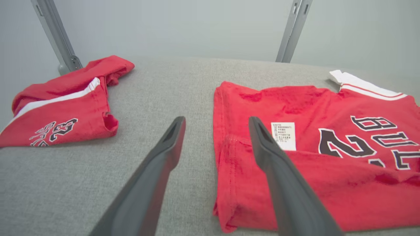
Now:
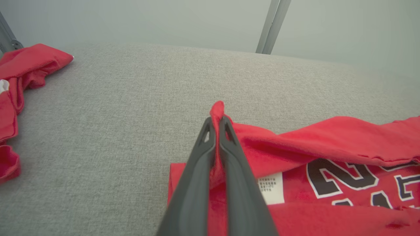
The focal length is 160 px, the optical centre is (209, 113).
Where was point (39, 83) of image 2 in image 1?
[115, 82]
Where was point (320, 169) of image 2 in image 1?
[327, 142]
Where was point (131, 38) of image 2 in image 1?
[166, 53]
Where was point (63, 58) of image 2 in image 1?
[130, 65]
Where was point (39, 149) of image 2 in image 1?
[125, 121]
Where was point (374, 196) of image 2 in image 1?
[371, 162]
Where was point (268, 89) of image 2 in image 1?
hidden
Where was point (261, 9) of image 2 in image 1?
[279, 24]
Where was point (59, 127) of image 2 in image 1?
[136, 109]
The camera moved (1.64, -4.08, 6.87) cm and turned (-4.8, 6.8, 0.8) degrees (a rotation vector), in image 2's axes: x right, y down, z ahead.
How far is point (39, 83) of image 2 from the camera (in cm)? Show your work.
Match in image 1: (115, 82)
Lens distortion: too large to triangulate
Depth ≈ 20.7 cm
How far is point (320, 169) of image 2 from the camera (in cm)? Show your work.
Match in image 1: (327, 142)
Lens distortion: small
With the camera's turn undone = (327, 142) rotated by (4.8, -6.8, -0.8) degrees = (299, 125)
Parallax in y = 125 − 169 = -44 px
Pixels from centre = 125 − 113 = 12 px
Depth = (focal length × move down − pixels from centre × move ahead) / parallax = (160 × (-4.08) − 12 × 6.87) / (-44) = (-652.8 − 82.44) / (-44) = -735.24 / (-44) = 16.7 cm
